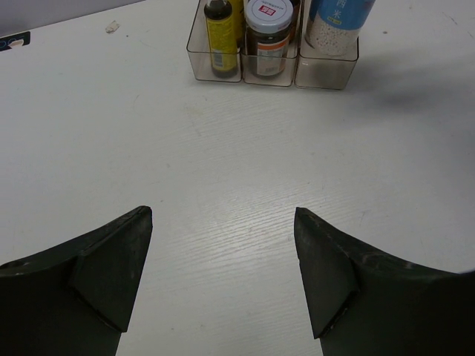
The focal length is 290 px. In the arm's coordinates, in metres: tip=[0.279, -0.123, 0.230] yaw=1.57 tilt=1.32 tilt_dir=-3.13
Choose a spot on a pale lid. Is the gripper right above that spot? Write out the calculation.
Pale lid: pixel (268, 16)
Where the gripper would land: (237, 271)
Error right in the picture ≈ 0.044 m
Error up in the picture ≈ 0.298 m
Picture right, in the arm's axes = (cos(yaw), sin(yaw)) = (cos(1.57), sin(1.57)) = (0.001, 1.000)
Picture up, in the arm's axes = (-sin(yaw), cos(yaw)) = (-1.000, 0.001)
Move = error right · picture right + error up · picture up = 0.044 · (0.001, 1.000) + 0.298 · (-1.000, 0.001) = (-0.298, 0.044) m
New position = tip + move = (0.279, -0.123) + (-0.298, 0.044) = (-0.019, -0.079) m
Distance to move = √((-0.298)² + 0.044²) = 0.301 m
Lined up (within 0.02 m)? 0.301 ≥ 0.02, so no
